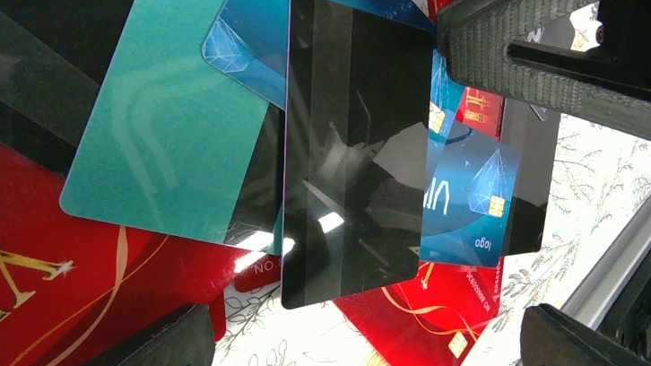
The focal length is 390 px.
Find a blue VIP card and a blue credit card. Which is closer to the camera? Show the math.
Blue VIP card: pixel (471, 189), depth ≈ 15.4 cm
Blue credit card: pixel (246, 41), depth ≈ 9.4 cm
Comparison: 9.4 < 15.4
Closer to the camera: blue credit card
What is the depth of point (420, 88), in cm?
13.1
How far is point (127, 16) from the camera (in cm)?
7.9
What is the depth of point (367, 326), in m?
0.13
